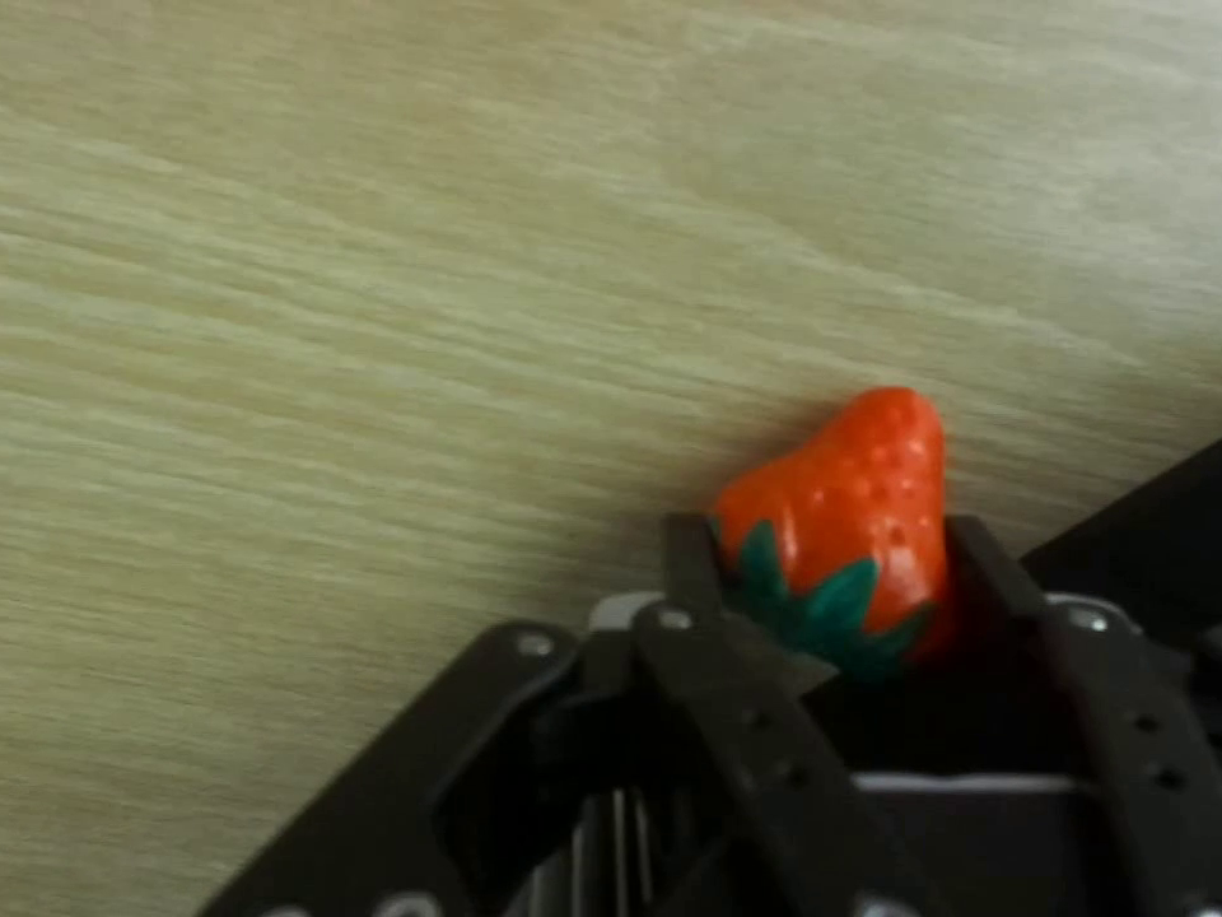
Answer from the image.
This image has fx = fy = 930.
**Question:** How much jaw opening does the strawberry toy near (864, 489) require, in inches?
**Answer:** roughly 1.4 in

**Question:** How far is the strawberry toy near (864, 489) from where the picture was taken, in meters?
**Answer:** roughly 0.147 m

